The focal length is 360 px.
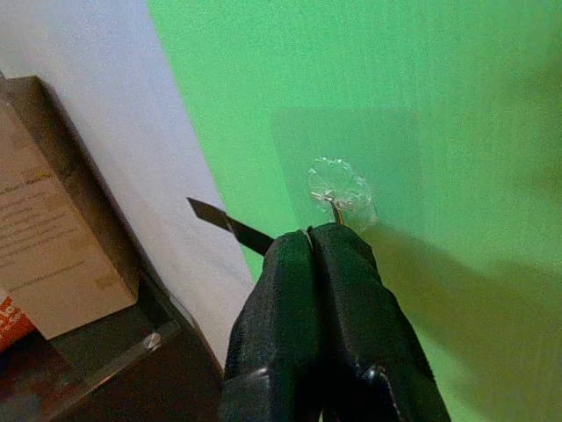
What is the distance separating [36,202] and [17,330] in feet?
0.814

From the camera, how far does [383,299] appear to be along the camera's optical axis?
0.068 m

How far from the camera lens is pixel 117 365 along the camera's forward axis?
52.3 cm

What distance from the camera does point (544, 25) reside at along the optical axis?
59 millimetres

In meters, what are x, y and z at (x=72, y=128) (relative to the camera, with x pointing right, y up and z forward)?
(-0.321, 0.122, 0.542)

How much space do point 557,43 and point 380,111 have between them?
0.123 ft

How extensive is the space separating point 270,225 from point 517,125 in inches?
4.61

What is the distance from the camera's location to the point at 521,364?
9.3 cm

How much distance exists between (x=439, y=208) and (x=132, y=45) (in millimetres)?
191

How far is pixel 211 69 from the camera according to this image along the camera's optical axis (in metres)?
0.143

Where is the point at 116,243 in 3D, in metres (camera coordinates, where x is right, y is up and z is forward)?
(-0.290, -0.061, 0.622)

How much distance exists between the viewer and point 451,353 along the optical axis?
4.37 inches

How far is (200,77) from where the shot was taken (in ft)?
0.507

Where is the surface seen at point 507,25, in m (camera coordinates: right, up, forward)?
(0.040, 0.032, 0.062)

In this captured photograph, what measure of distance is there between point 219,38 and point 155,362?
54.1 cm

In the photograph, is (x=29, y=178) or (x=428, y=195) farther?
(x=29, y=178)

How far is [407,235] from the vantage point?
0.333 ft

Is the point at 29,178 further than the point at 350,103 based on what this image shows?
Yes

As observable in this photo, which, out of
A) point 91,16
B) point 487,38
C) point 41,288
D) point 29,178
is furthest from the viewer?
point 41,288

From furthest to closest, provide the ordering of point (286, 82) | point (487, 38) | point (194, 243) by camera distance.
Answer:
1. point (194, 243)
2. point (286, 82)
3. point (487, 38)

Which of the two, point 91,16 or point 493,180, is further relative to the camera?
point 91,16

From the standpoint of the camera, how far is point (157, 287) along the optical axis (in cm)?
66.0

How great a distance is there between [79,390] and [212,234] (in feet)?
1.395
